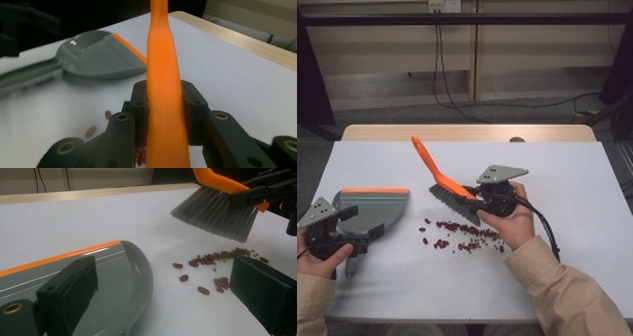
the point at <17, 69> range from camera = 246 millimetres
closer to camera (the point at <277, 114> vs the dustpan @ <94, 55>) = the point at <277, 114>
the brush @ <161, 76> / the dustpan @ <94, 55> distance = 283 millimetres
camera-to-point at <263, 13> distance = 1141 millimetres
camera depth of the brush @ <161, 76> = 81 millimetres
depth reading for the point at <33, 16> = 221 millimetres
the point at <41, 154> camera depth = 184 millimetres
